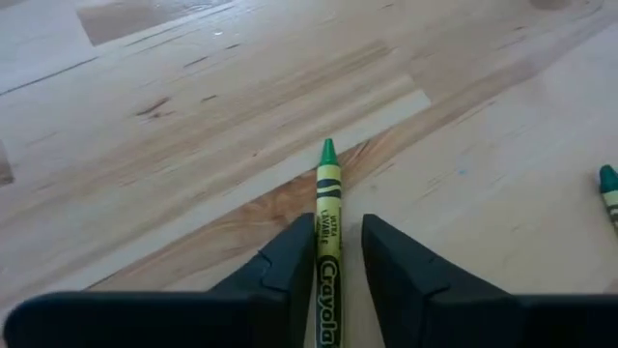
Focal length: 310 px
Q1. How far would the fingers have to move in a straight line to touch the yellow-green crayon at (329,301)?
A1. 3.0 centimeters

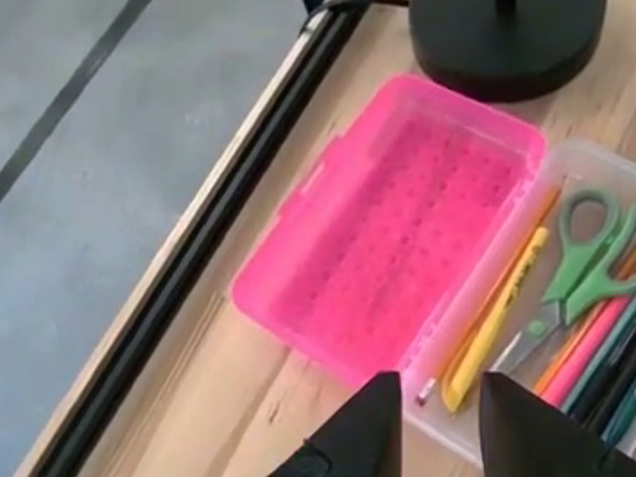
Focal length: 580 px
Q2. How far would the fingers have to move in a straight line to touch the green-handled scissors at (583,282)?
A2. 28.7 centimeters

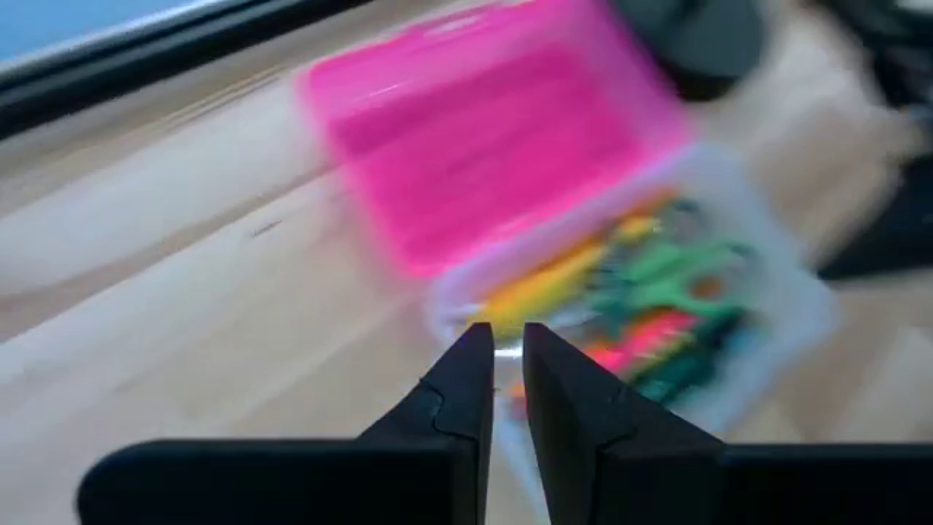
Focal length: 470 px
Q3. How far would the fingers have to move in a straight line to touch the pink lid at (500,111)?
A3. 23.5 centimeters

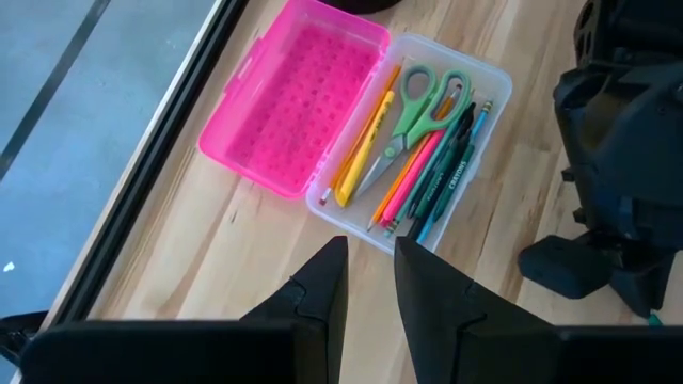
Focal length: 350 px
Q4. How far would the fingers have to move in a straight line to touch the orange pencil at (343,170)?
A4. 26.0 centimeters

